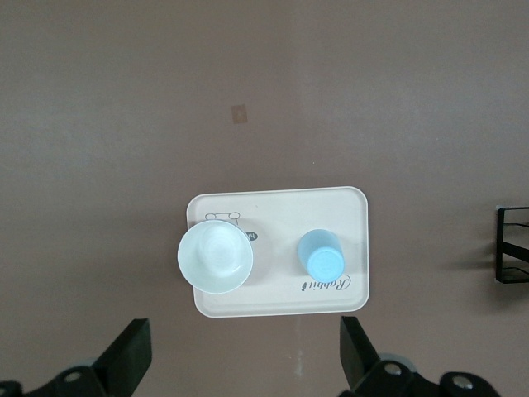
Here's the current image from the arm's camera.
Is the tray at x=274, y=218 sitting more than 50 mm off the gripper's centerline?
No.
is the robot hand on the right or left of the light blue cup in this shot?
Left.
